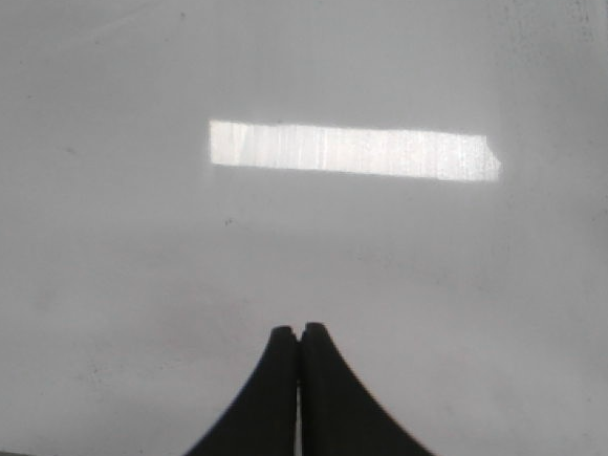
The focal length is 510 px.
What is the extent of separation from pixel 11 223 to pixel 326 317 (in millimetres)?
109

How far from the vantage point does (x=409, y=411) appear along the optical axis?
0.16 meters

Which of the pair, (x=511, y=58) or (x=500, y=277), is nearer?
(x=500, y=277)

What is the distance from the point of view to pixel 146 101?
0.605ft

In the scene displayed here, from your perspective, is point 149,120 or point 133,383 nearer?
point 133,383

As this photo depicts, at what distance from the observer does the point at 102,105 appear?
18.4 cm

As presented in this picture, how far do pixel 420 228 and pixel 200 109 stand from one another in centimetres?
8.8

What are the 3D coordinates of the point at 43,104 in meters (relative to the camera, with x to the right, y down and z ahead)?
(-0.093, -0.044, 0.184)

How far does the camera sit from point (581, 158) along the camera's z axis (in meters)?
0.18

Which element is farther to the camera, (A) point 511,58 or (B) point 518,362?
(A) point 511,58

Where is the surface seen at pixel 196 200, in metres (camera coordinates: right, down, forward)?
(-0.037, -0.009, 0.174)

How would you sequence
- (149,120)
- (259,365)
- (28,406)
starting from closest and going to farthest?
(259,365) < (28,406) < (149,120)

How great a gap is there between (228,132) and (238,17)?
4.7 centimetres

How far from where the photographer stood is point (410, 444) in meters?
0.07

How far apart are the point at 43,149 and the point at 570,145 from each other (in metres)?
0.18

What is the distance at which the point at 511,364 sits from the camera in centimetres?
15.9

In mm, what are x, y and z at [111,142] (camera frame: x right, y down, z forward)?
(-67, -30, 180)

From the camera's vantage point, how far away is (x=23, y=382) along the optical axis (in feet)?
0.52

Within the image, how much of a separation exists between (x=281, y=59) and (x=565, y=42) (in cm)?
10.4

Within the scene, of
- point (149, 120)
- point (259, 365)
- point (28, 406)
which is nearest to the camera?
point (259, 365)

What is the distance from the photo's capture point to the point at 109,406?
0.16 meters

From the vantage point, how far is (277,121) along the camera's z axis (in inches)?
7.17

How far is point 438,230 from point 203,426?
0.317 feet
